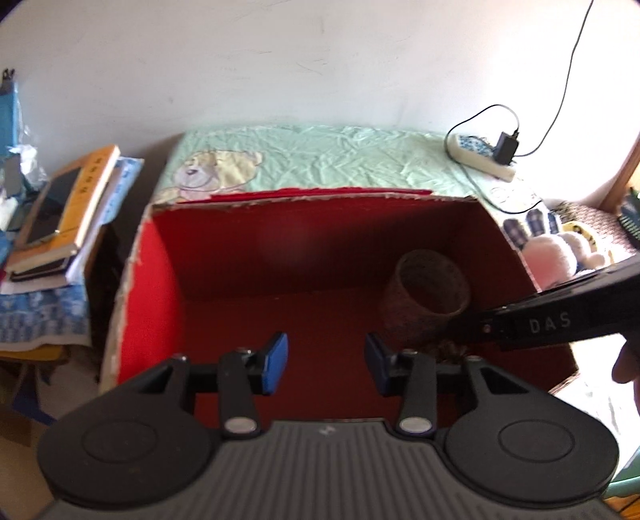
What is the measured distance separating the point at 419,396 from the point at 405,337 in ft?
0.713

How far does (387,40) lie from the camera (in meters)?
0.456

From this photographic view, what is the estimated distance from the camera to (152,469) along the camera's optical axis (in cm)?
3.9

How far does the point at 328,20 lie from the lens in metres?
0.411

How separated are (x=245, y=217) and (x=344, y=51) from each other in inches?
18.25

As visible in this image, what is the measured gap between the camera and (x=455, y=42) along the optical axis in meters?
0.461

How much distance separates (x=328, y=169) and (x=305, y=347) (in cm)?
31.2

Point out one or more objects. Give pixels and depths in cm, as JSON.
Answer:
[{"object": "red cardboard box", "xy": [320, 198], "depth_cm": 22.0}, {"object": "brown woven cup", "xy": [428, 292], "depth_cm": 33.2}, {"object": "pine cone", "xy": [452, 352], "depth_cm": 24.3}, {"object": "power strip", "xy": [480, 160], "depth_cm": 54.9}]

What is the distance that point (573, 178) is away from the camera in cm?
83.7

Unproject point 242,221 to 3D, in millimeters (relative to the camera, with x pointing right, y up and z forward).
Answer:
(-67, 34, 220)

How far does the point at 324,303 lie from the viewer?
0.309 meters

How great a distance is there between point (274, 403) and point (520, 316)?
20.9 centimetres

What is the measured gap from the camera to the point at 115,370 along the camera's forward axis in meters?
0.114

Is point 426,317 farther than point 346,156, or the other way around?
point 346,156

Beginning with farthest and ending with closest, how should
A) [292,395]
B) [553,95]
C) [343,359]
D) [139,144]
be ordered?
[553,95], [139,144], [343,359], [292,395]

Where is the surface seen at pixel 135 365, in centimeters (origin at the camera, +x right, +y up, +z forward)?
(-11.2, -5.7, 13.7)

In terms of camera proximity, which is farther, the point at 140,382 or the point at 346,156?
the point at 346,156

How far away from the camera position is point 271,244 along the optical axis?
0.811ft
